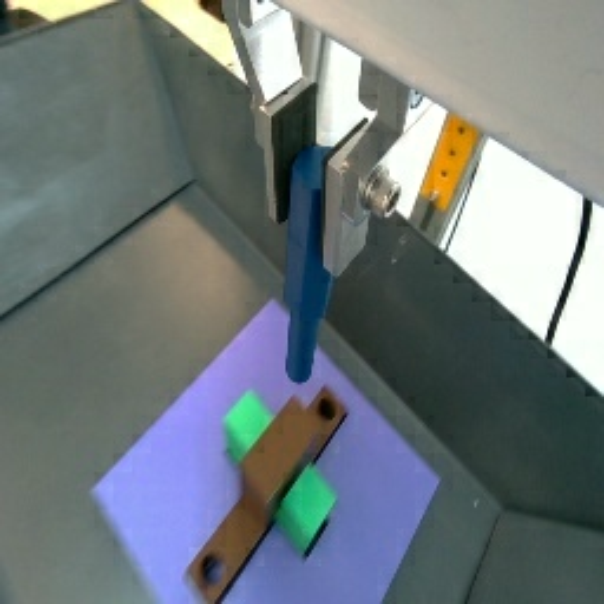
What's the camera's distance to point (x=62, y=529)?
Around 34.9 centimeters
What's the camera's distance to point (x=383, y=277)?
Around 41.9 centimeters
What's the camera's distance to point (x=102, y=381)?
Around 41.9 centimeters
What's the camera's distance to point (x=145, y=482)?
Around 32.7 centimeters
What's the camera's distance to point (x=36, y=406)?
Around 39.7 centimeters
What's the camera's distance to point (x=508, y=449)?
Around 38.3 centimeters
